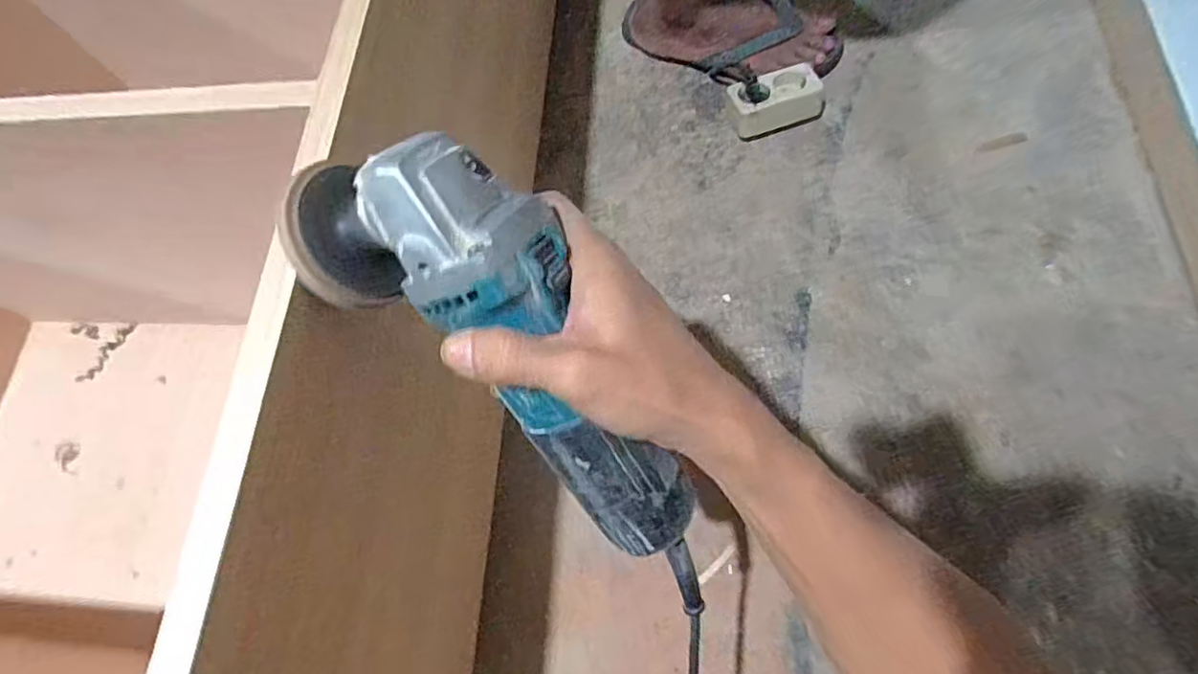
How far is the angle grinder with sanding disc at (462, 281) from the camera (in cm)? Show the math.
Edge pixels: (296, 176), (694, 508)
Actual size ~ 25.8 cm
Size in the image = sqrt((694 - 296)**2 + (508 - 176)**2) = 518 px
Focal length ~ 610 px
Distance = focal length * actual size / size in the image = 610 * 25.8 / 518 = 30.4 cm
